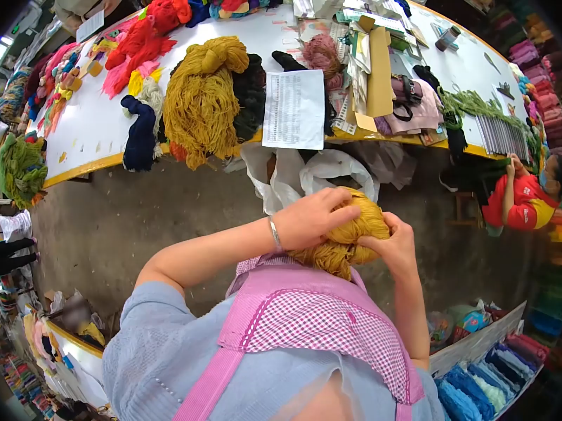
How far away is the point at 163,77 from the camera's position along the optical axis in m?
0.713

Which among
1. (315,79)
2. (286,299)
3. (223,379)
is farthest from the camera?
(315,79)

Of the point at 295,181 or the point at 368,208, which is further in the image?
the point at 295,181

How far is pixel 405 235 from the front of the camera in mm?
321

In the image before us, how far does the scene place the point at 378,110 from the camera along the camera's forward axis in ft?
2.037

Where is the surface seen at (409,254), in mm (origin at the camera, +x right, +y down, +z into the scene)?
(221, 73, 316)

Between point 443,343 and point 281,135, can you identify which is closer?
point 281,135

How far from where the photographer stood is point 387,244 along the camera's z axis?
0.325 m

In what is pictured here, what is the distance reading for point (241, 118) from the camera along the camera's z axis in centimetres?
61.5

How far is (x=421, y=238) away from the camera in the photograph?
1399 mm

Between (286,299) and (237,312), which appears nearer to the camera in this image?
(237,312)

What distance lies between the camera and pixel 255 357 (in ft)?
0.547

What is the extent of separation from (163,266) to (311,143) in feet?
1.988

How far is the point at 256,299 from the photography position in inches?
9.25

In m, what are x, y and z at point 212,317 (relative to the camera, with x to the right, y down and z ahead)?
(-0.070, 0.108, 0.192)

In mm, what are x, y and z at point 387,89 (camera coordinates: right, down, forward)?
(357, -409, 575)

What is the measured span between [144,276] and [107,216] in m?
1.701

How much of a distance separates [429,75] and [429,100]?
9.88 inches

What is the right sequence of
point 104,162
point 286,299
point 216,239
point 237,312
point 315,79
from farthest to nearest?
point 104,162, point 315,79, point 216,239, point 286,299, point 237,312

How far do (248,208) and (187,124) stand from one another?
3.014 ft

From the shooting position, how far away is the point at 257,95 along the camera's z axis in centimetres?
63.5

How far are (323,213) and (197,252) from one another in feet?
0.648

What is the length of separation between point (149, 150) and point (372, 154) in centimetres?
111.9
